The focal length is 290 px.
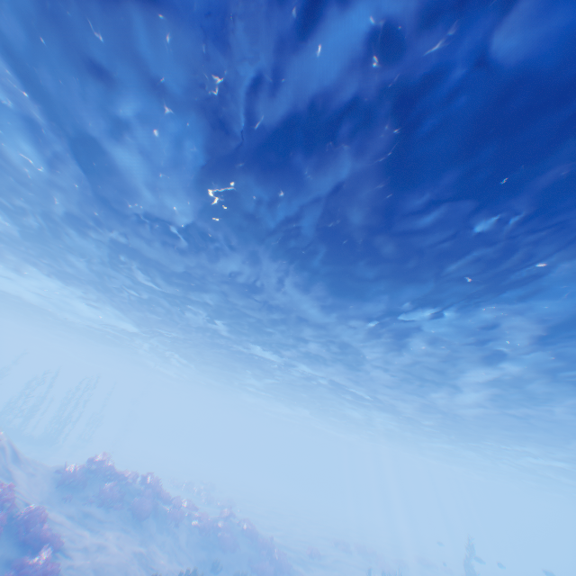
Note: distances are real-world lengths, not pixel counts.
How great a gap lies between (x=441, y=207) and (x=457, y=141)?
5.97ft

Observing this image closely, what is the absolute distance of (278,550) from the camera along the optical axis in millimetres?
20516

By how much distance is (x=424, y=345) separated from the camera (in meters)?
14.7

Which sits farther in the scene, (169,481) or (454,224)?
(169,481)

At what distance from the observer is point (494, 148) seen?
6047 millimetres

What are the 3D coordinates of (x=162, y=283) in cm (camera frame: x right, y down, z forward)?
(-746, -24, 1711)

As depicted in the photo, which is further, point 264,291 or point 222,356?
point 222,356

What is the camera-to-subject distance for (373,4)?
469cm

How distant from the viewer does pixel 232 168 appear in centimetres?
835

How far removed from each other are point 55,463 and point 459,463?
58.2 metres

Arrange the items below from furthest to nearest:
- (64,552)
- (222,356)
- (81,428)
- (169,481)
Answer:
(81,428) → (169,481) → (222,356) → (64,552)

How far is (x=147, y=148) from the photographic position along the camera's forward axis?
28.2ft

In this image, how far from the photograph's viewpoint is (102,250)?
1544 centimetres

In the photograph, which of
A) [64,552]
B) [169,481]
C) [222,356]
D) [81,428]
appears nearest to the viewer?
[64,552]

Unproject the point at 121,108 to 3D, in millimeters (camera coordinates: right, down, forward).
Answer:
(-4401, -4759, 7633)

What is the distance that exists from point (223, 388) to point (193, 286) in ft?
122

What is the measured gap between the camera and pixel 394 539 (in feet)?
137

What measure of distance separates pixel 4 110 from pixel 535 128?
14040mm

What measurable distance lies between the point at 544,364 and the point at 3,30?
21542 mm

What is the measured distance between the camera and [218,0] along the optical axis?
17.0 ft

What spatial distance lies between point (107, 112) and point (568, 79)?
10171mm

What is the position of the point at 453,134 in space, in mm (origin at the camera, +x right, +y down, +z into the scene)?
(3454, -3209, 6023)

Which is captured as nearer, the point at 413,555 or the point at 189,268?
the point at 189,268
